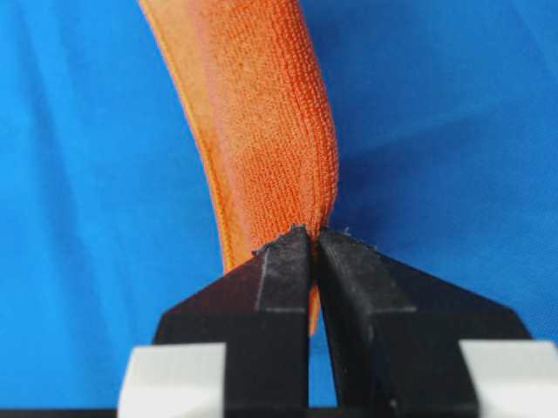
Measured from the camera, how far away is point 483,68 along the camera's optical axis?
0.299 meters

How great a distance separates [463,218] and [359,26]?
4.82 inches

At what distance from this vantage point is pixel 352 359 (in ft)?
0.379

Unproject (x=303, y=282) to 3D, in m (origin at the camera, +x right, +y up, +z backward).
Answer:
(0.005, -0.012, -0.103)

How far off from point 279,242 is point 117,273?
0.192 metres

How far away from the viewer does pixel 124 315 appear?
0.293 meters

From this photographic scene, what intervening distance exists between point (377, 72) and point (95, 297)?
0.634ft

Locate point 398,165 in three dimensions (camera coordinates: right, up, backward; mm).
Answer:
(63, 27, -292)

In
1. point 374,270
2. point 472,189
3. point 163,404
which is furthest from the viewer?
point 472,189

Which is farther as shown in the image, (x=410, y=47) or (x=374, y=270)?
(x=410, y=47)

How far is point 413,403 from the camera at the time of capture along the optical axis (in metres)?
0.078

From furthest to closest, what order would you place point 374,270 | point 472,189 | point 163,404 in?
1. point 472,189
2. point 374,270
3. point 163,404

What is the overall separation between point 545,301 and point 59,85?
0.953 ft

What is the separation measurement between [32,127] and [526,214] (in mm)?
276

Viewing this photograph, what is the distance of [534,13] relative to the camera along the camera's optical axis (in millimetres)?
303

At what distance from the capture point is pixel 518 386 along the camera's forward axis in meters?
0.078

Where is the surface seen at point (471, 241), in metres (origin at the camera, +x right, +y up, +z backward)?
(0.096, -0.012, -0.277)

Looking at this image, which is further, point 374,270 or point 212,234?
point 212,234

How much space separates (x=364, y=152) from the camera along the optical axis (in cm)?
29.7

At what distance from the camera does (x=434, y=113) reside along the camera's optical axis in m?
0.297

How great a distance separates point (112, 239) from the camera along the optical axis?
0.306 meters

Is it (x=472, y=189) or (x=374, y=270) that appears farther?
(x=472, y=189)

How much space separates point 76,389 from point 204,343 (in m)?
0.238
